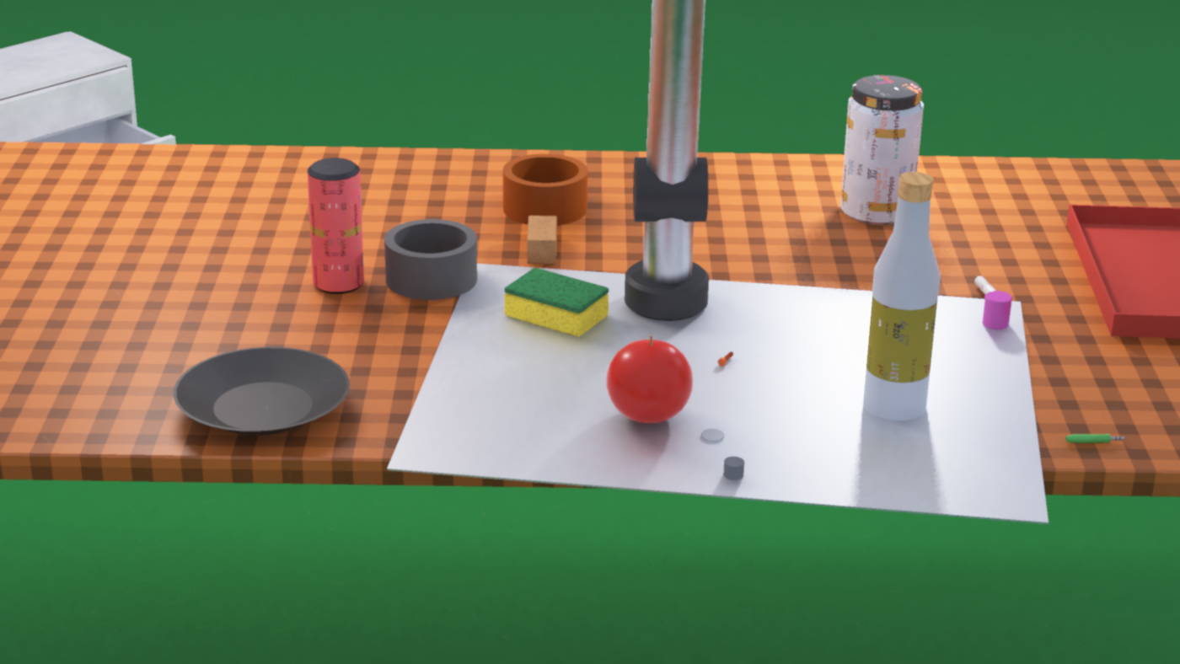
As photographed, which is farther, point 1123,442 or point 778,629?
point 778,629

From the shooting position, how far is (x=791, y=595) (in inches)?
110.01

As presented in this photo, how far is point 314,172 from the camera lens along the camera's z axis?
2.07 metres

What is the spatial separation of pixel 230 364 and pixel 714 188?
683 millimetres

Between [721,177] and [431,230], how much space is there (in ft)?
1.35

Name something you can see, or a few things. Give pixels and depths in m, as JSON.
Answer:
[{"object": "plate", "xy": [261, 389], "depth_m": 1.938}, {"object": "cylinder", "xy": [997, 310], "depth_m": 2.066}]

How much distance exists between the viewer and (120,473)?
1.84m

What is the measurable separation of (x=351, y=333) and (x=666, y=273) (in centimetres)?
32.1

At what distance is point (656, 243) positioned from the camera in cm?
206.3

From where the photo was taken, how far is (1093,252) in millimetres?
2243

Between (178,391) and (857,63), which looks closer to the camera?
(178,391)

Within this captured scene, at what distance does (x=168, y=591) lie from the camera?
2.78 meters

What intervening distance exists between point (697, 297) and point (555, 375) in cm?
19.2

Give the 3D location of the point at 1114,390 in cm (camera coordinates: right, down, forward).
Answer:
(50.3, 5.6, 197.1)

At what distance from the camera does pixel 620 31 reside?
15.927 ft

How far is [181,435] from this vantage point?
6.129 feet

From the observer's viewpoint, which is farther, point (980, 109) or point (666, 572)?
point (980, 109)

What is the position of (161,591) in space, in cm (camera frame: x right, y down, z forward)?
(-57.9, 35.1, 277.7)
